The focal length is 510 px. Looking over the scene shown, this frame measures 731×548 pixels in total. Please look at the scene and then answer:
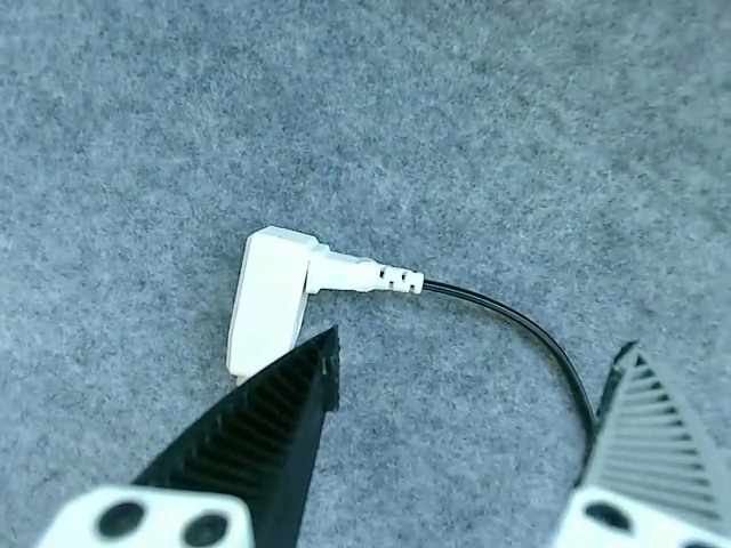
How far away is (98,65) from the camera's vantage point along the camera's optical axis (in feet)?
0.61

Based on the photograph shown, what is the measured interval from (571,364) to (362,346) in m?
0.07

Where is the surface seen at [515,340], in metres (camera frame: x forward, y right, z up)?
(0.181, 0.053, -0.022)

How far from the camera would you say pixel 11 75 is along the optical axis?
190mm

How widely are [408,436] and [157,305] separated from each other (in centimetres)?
10.7

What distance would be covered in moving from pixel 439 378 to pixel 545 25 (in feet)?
0.40

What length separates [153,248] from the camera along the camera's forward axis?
0.19 meters

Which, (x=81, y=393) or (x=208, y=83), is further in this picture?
(x=81, y=393)

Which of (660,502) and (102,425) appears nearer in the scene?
(660,502)

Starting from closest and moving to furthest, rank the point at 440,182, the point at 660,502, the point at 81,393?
1. the point at 660,502
2. the point at 440,182
3. the point at 81,393

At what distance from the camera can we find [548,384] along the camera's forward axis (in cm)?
18.1

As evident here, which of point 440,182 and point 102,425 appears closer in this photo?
point 440,182

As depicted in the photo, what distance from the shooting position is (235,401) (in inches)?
4.04

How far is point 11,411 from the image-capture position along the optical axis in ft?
0.69

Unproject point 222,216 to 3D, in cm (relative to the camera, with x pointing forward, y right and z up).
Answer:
(18.8, -5.2, 2.2)

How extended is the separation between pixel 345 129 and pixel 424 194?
35mm

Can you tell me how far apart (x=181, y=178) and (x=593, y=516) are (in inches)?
6.55

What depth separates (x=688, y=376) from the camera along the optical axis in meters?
0.17

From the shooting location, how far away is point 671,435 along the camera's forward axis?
9.5 centimetres

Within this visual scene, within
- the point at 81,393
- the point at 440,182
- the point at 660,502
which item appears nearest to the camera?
the point at 660,502

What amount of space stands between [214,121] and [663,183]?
0.15m

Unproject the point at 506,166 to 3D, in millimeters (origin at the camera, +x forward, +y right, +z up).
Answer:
(172, 47, 37)

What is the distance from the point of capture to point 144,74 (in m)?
0.18
